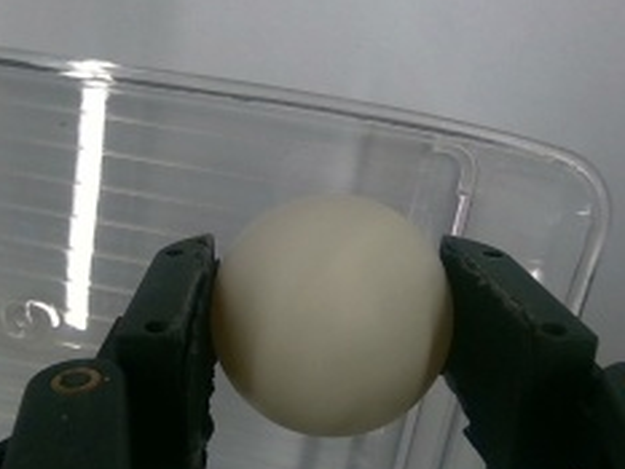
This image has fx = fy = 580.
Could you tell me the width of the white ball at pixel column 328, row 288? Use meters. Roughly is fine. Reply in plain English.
The span of the white ball at pixel column 328, row 288 from edge to edge is 0.04 m.

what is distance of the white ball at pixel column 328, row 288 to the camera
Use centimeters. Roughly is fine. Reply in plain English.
The estimated depth of the white ball at pixel column 328, row 288 from the camera is 8 cm.

